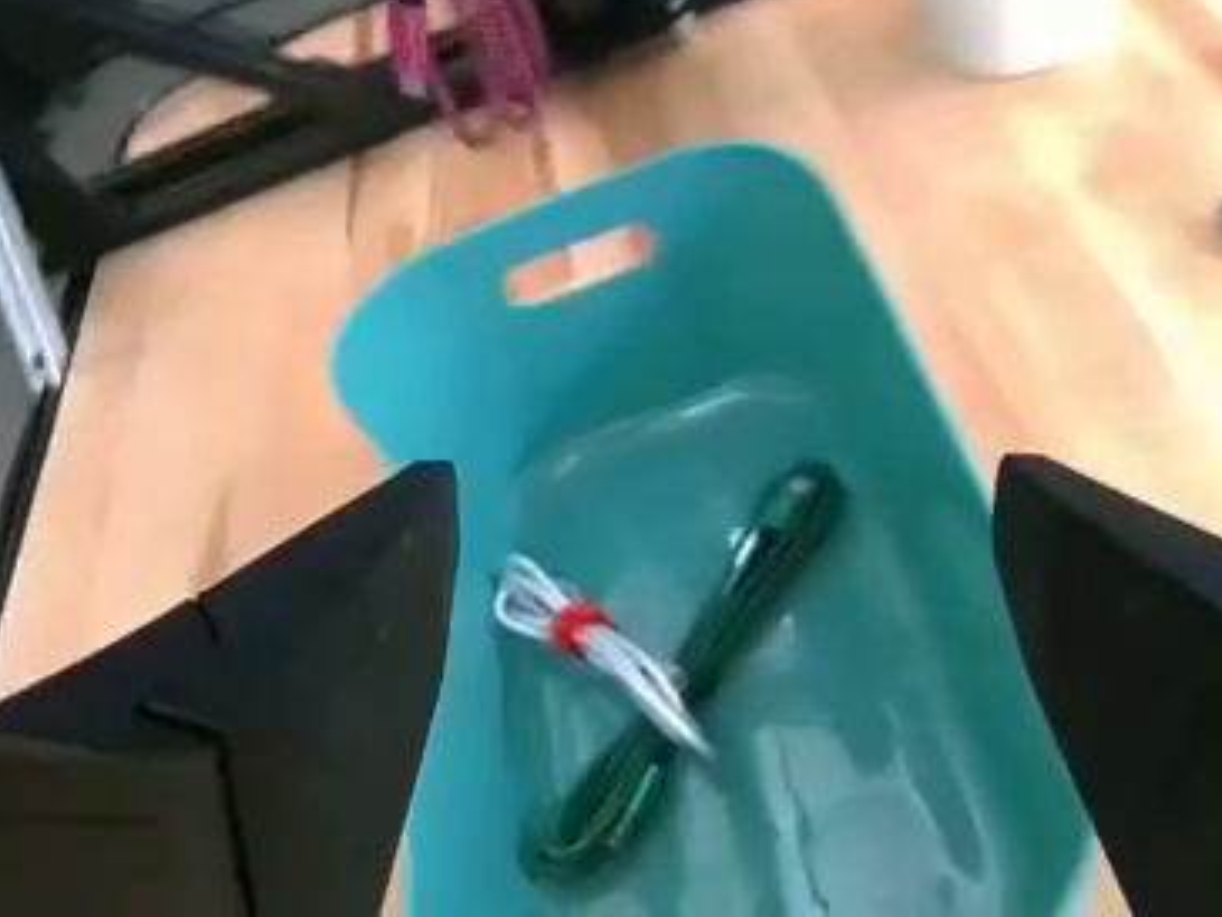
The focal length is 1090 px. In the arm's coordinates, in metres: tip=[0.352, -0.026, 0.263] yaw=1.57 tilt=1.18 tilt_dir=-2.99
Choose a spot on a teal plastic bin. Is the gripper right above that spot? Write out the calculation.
Teal plastic bin: at (619, 401)
Going straight down, the gripper lands: below the image
Error right in the image ≈ -0.102 m
Error up in the image ≈ 0.237 m
Image right, in the arm's axes = (cos(yaw), sin(yaw)) = (cos(1.57), sin(1.57)) = (0.001, 1.000)
Image up, in the arm's axes = (-sin(yaw), cos(yaw)) = (-1.000, 0.001)
Move = error right × image right + error up × image up = -0.102 × (0.001, 1.000) + 0.237 × (-1.000, 0.001) = (-0.237, -0.102) m
Goal = tip + move = (0.352, -0.026) + (-0.237, -0.102) = (0.115, -0.128) m
Distance to move = √((-0.237)² + (-0.102)²) = 0.258 m
Lined up (within 0.02 m)? 0.258 ≥ 0.02, so no
